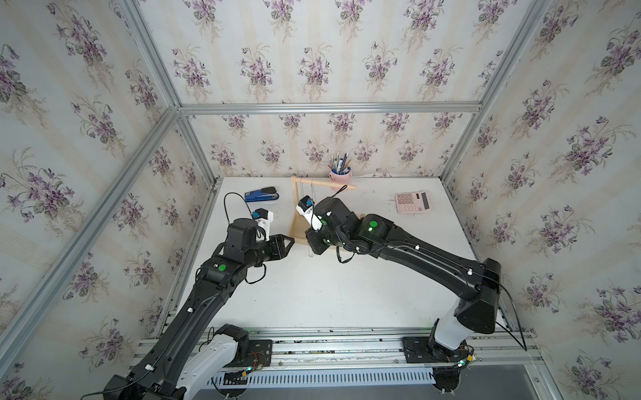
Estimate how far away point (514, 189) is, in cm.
85.5
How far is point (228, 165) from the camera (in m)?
1.199
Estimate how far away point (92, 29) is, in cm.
61.8
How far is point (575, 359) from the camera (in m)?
0.652
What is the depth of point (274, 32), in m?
0.797
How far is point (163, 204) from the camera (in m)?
0.905
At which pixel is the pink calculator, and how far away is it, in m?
(407, 203), 1.116 m
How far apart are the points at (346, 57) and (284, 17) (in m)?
0.234
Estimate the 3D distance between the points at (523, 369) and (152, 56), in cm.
151.7
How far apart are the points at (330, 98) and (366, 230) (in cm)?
66.4
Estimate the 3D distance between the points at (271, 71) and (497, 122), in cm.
86.9
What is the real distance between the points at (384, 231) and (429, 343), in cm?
40.8
